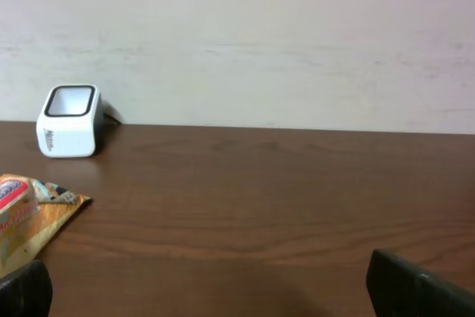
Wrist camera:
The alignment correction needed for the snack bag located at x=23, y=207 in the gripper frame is 0.179 meters left and 0.090 meters down.
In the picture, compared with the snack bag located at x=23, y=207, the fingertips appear lower.
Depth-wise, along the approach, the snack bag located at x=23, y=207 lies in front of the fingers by 0.192 meters.
